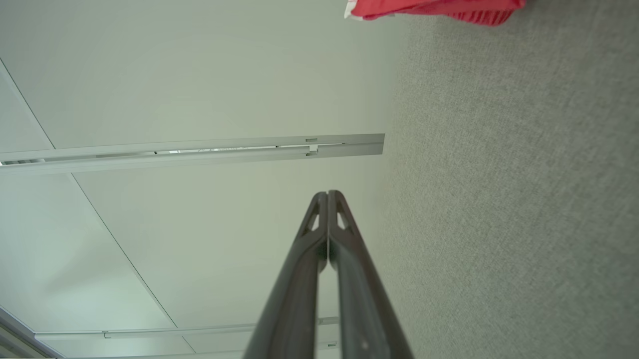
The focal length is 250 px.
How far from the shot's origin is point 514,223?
14.8 cm

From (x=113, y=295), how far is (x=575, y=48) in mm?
1526

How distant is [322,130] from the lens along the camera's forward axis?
28.50 inches

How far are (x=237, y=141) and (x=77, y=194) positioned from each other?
0.61 metres

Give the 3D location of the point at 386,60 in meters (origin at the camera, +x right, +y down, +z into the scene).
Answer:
(0.173, -0.304, 0.621)

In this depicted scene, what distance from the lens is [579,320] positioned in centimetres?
11.1

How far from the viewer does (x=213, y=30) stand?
1.876 ft

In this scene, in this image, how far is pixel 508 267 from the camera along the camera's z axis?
6.02 inches

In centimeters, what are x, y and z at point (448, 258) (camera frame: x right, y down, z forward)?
(11.7, 7.0, 21.8)

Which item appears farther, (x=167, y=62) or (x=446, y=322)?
(x=167, y=62)

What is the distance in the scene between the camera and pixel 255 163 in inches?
30.52

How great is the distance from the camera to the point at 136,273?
3.379ft

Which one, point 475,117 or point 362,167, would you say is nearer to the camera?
point 475,117

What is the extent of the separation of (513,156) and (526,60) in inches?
2.17

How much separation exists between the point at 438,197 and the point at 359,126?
51.9 centimetres

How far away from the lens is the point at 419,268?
0.914ft

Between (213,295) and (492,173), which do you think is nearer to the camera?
(492,173)

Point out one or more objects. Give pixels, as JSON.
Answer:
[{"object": "red garment", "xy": [435, 9]}]
